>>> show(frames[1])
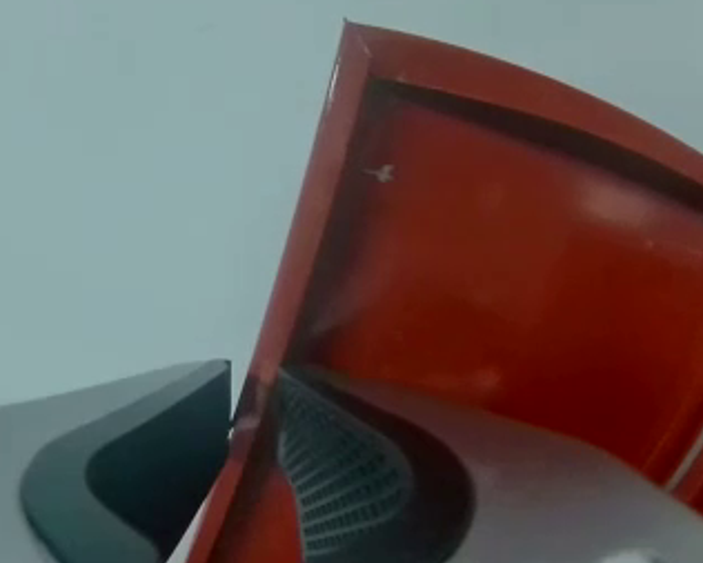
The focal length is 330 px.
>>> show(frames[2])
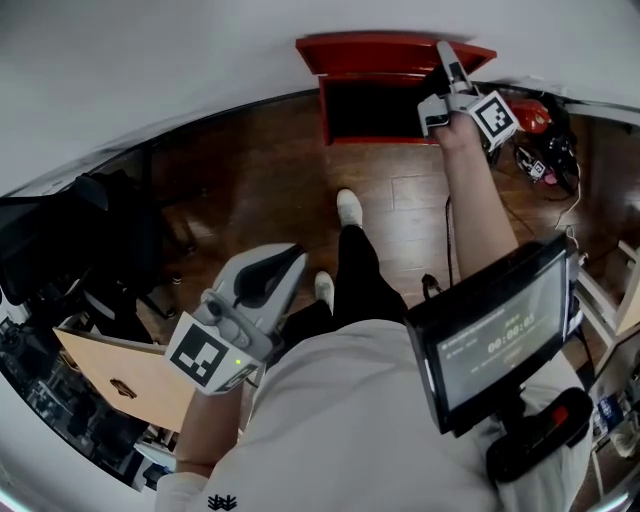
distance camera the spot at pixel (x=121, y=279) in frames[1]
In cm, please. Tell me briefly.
Estimated at 11.7 centimeters.
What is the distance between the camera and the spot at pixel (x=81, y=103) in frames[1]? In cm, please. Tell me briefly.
I'd estimate 9.1 centimeters.
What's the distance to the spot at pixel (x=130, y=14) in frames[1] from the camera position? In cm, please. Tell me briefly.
Maybe 8.5 centimeters.
